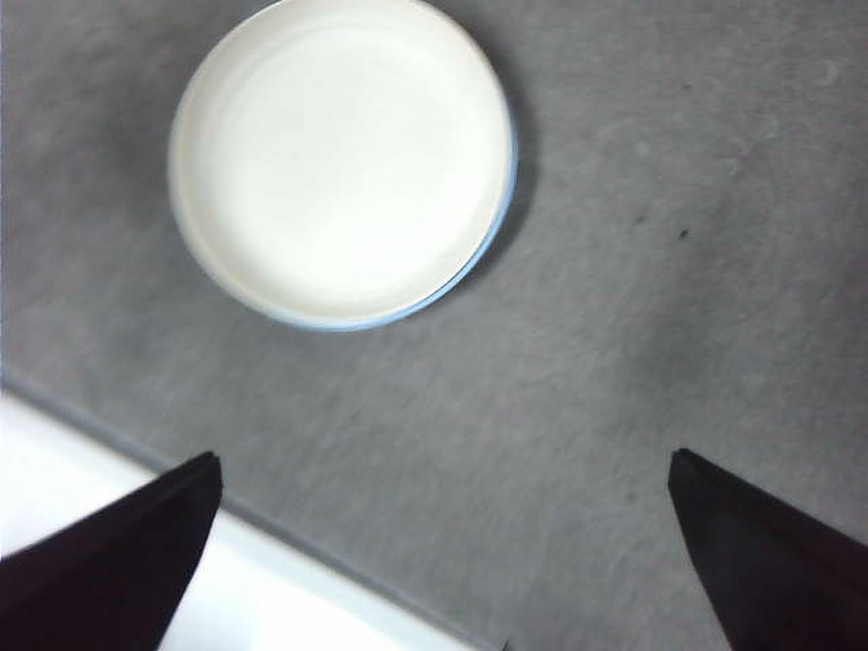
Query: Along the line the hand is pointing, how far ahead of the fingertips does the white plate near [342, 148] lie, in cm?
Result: 29.2
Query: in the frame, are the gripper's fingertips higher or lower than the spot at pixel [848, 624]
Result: higher
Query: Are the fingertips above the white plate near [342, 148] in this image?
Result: no
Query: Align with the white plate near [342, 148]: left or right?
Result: left
